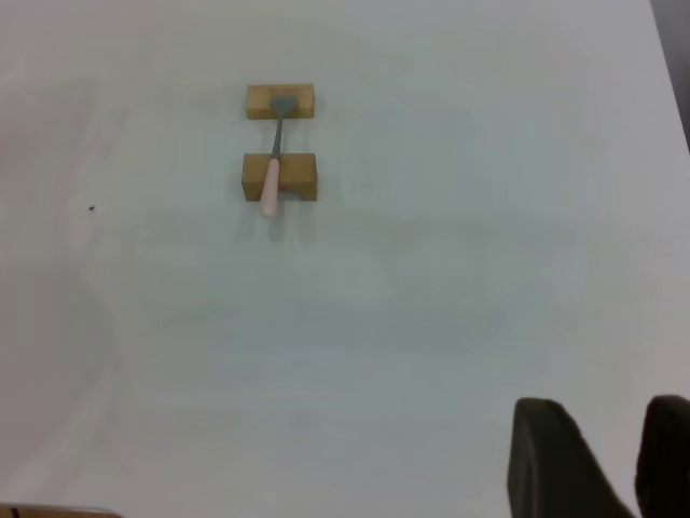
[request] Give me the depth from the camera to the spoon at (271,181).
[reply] Around 528 millimeters.
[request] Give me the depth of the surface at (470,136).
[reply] Around 583 millimeters.
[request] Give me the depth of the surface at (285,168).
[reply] Around 539 millimeters.
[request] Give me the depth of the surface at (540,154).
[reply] Around 572 millimeters.
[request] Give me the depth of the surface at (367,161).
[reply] Around 572 millimeters.
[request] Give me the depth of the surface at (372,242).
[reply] Around 533 millimeters.
